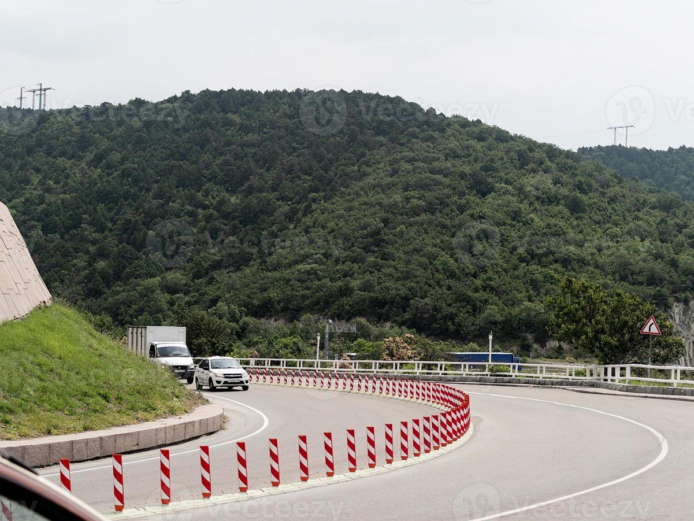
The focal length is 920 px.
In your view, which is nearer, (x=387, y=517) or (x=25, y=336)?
(x=387, y=517)

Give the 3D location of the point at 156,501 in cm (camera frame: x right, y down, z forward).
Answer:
(-240, 304, 1163)

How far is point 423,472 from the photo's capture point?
48.9 feet

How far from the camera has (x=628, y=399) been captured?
32827mm

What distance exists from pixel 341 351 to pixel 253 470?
211 feet

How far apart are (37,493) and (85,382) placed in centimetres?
1879

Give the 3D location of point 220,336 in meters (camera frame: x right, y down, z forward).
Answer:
(-9.84, 5.89, 71.55)

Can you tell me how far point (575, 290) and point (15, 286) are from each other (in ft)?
119

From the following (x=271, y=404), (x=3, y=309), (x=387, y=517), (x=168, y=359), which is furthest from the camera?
(x=168, y=359)

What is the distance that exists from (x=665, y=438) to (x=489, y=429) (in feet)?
15.2

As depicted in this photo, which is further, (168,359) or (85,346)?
(168,359)

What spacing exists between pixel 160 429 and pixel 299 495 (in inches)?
286

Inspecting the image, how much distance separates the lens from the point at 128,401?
20.8m

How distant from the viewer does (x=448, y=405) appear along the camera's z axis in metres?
28.8

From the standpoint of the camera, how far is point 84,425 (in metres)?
17.6

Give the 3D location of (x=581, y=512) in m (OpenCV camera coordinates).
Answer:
(2.74, 2.94, 10.66)

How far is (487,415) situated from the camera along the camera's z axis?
27.2 metres

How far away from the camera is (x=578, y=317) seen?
52.8m

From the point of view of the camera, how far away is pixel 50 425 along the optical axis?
662 inches

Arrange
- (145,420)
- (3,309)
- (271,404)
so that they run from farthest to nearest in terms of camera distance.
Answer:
(271,404) → (3,309) → (145,420)

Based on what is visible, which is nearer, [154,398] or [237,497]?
[237,497]

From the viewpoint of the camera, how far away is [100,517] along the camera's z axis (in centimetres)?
277

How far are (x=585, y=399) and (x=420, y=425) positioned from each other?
495 inches
